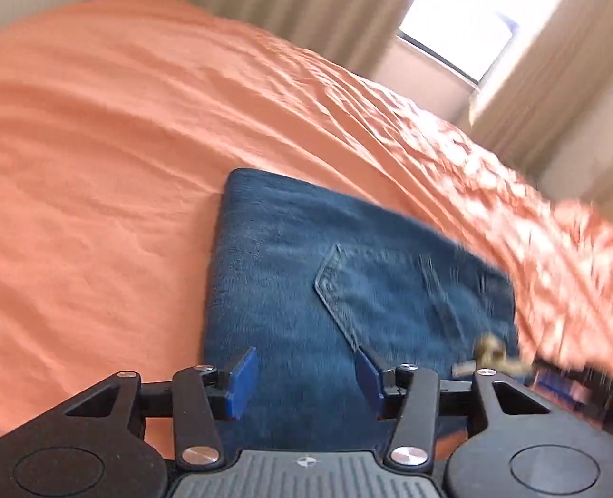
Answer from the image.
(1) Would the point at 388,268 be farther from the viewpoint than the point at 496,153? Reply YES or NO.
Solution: NO
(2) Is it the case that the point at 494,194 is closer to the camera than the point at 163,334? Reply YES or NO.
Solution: NO
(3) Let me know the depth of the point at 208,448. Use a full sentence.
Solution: Along the camera's viewing axis, the point at 208,448 is 6.0 cm out.
